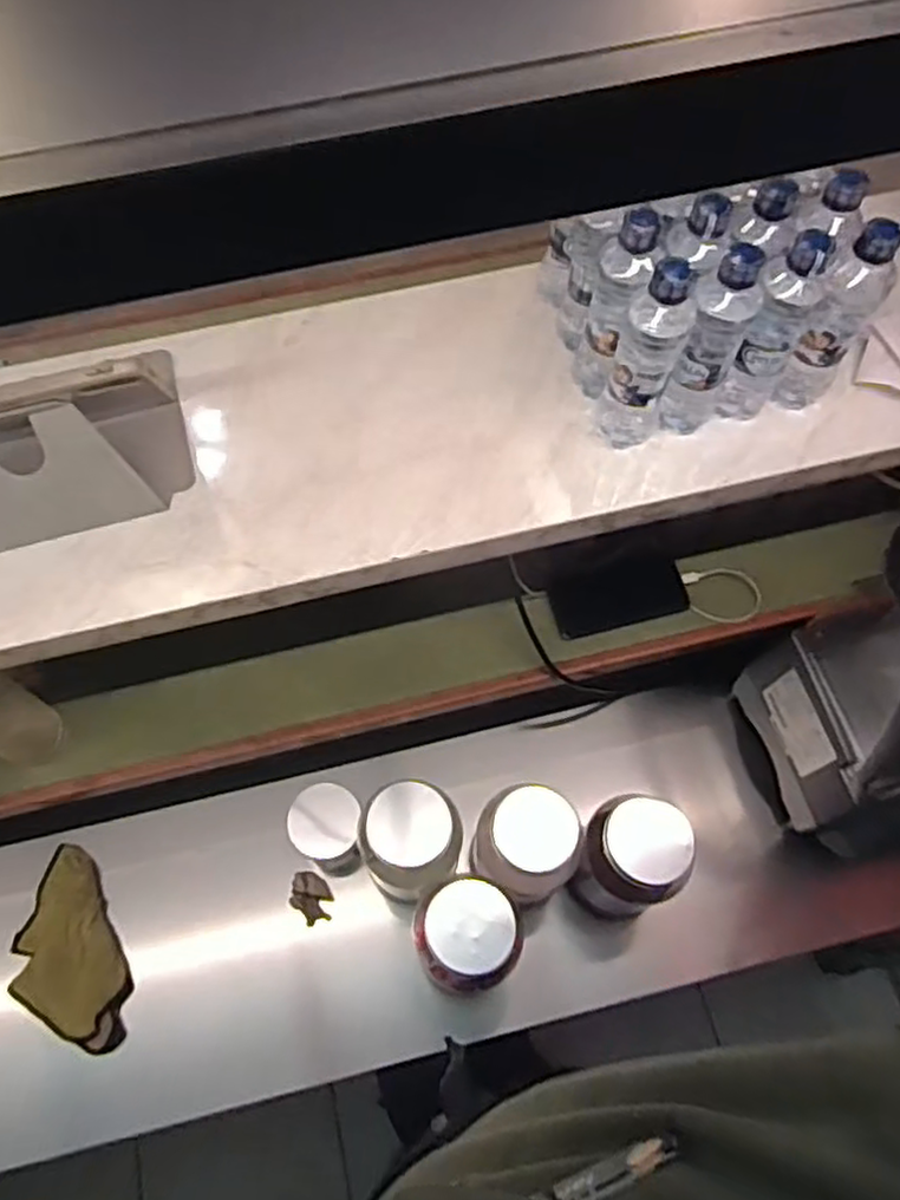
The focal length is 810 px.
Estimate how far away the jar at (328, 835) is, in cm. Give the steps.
Opposite edges: (330, 782), (330, 875)
Real size ≈ 11.6 cm
Size in pixels = 875 − 782 = 93 px
Distance from the camera = focal length × real size / size in pixels = 810 × 11.6 / 93 = 101.0 cm
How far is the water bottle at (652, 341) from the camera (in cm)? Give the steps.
Opposite edges: (681, 258), (613, 448)
Real size ≈ 17.2 cm
Size in pixels = √((681 − 613)² + (448 − 258)²) = 202 px
Distance from the camera = focal length × real size / size in pixels = 810 × 17.2 / 202 = 69.0 cm
